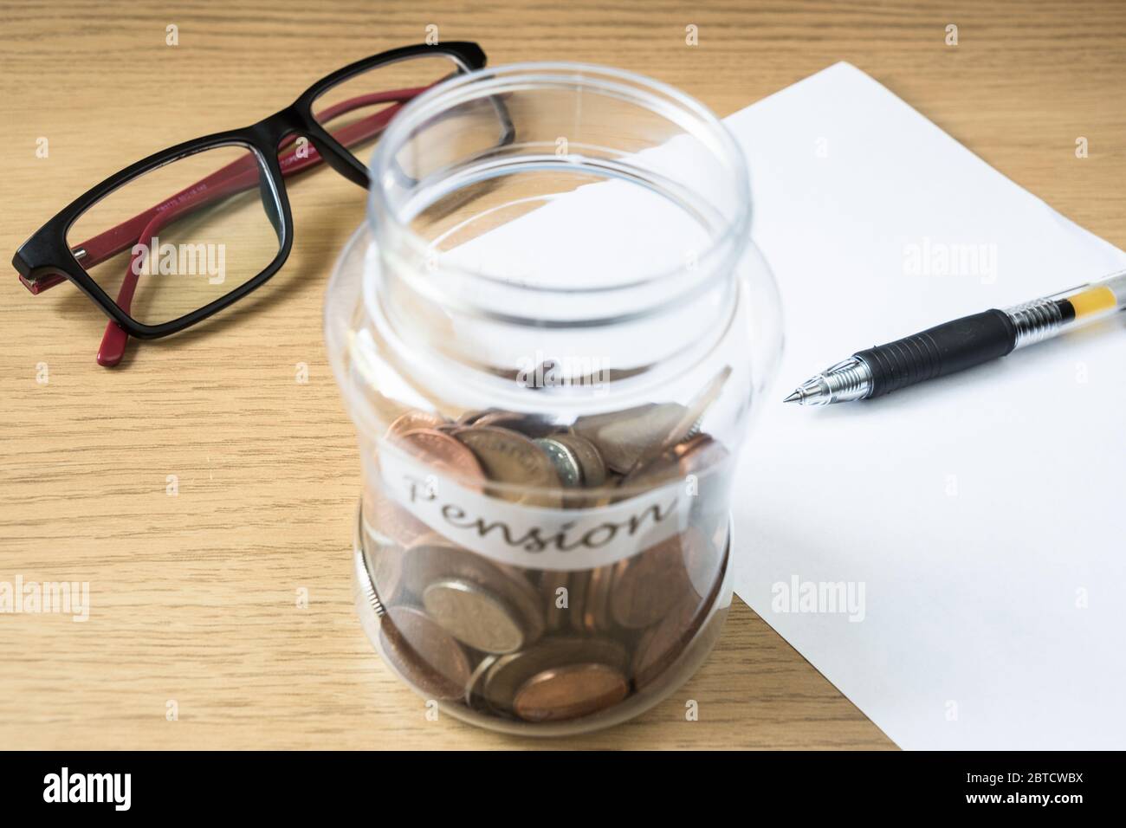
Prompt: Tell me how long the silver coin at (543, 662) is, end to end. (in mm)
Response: around 27 mm

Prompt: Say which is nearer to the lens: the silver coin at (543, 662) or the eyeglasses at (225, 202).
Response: The silver coin is closer.

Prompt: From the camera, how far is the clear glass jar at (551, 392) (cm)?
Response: The camera is 33.9 cm from the clear glass jar at (551, 392).

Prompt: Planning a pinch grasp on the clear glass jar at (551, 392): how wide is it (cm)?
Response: Somewhere near 8.2 cm.

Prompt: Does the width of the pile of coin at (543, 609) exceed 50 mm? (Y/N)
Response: Y

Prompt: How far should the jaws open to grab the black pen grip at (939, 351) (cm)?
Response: 1.1 cm, roughly.

